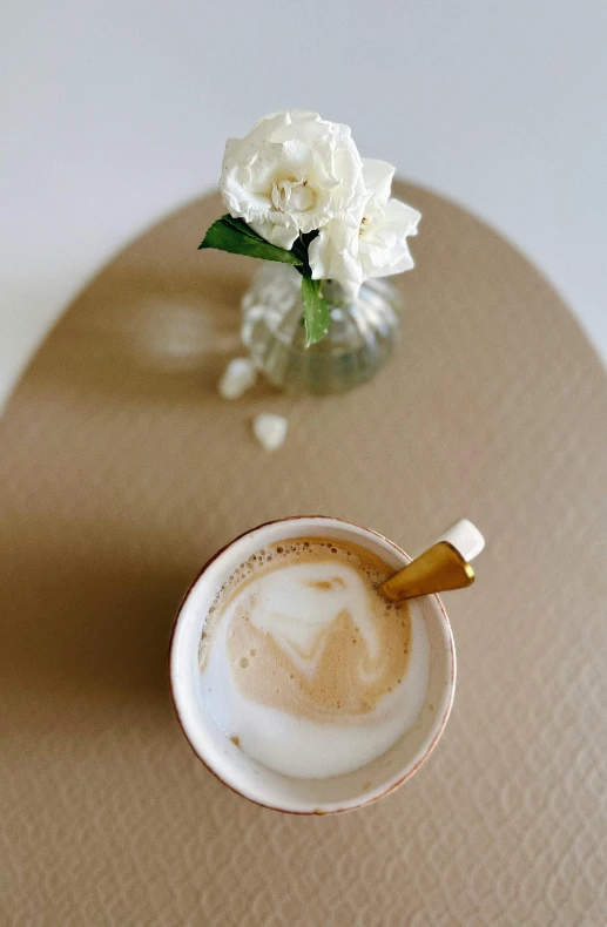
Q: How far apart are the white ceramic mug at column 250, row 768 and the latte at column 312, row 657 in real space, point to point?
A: approx. 40 millimetres
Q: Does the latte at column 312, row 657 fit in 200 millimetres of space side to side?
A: yes
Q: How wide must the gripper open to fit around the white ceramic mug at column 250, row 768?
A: approx. 88 millimetres
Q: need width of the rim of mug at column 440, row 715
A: approx. 85 millimetres
